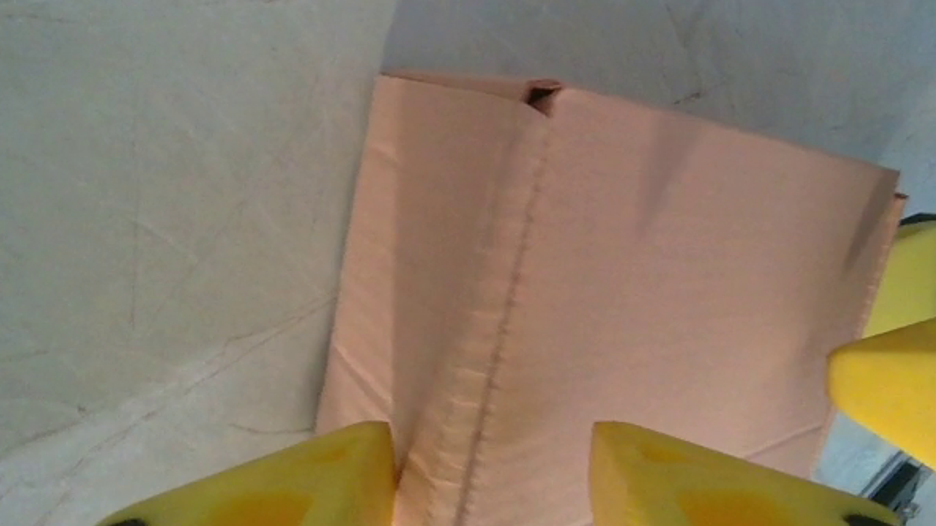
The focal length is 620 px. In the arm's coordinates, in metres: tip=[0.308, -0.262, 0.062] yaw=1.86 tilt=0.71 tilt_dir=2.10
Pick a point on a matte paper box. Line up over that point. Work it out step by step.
Matte paper box: pixel (571, 259)
Where the gripper would land: (492, 456)
Error right in the picture ≈ 0.013 m
Error up in the picture ≈ 0.030 m
Picture right, in the arm's axes = (cos(yaw), sin(yaw)) = (cos(1.86), sin(1.86)) = (-0.285, 0.958)
Picture up, in the arm's axes = (-sin(yaw), cos(yaw)) = (-0.958, -0.285)
Move = error right · picture right + error up · picture up = 0.013 · (-0.285, 0.958) + 0.030 · (-0.958, -0.285) = (-0.032, 0.004) m
Target = tip + move = (0.308, -0.262) + (-0.032, 0.004) = (0.276, -0.258) m
Distance to move = √((-0.032)² + 0.004²) = 0.032 m
Already lined up (within 0.02 m)? 0.032 ≥ 0.02, so no
